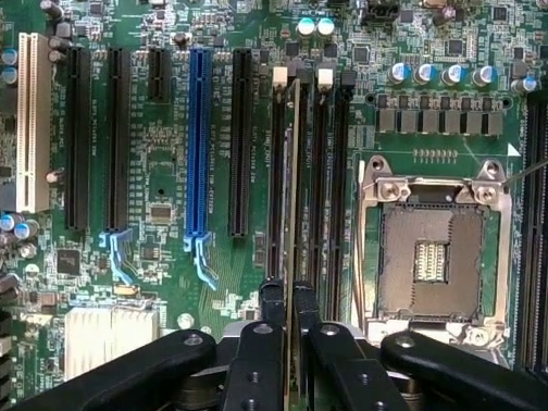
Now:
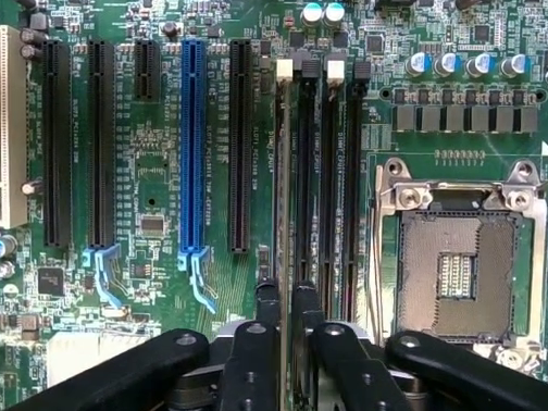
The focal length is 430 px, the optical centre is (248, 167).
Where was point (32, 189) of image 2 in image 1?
[54, 178]
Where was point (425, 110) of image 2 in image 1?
[404, 113]
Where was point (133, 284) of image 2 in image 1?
[142, 265]
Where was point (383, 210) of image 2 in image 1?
[366, 202]
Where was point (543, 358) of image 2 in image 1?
[507, 335]
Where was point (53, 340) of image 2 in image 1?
[70, 314]
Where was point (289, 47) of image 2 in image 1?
[285, 56]
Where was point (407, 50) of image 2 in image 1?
[389, 60]
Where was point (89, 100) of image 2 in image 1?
[107, 100]
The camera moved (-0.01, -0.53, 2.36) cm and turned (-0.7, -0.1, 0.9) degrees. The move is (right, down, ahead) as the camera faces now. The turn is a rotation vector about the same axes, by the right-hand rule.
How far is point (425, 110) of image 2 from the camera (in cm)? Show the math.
Match in image 1: (404, 113)
Lens distortion: small
Corrected for the turn = (404, 113) rotated by (0.7, 0.1, -0.9) degrees = (404, 105)
Parallax in x = 404 - 425 = -21 px
Pixels from centre = 404 - 248 = 156 px
Depth = (focal length * move right - pixels from centre * move ahead) / parallax = (430 * (-0.01) - 156 * 2.36) / (-21) = (-4.3 - 368.16) / (-21) = -372.46 / (-21) = 17.7 cm
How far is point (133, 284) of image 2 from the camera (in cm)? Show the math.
Match in image 1: (142, 265)
Lens distortion: small
Corrected for the turn = (142, 265) rotated by (0.7, 0.1, -0.9) degrees = (145, 261)
Parallax in y = 261 - 284 = -23 px
Pixels from centre = 261 - 167 = 94 px
Depth = (focal length * move down - pixels from centre * move ahead) / parallax = (430 * (-0.53) - 94 * 2.36) / (-23) = (-227.9 - 221.84) / (-23) = -449.74 / (-23) = 19.6 cm
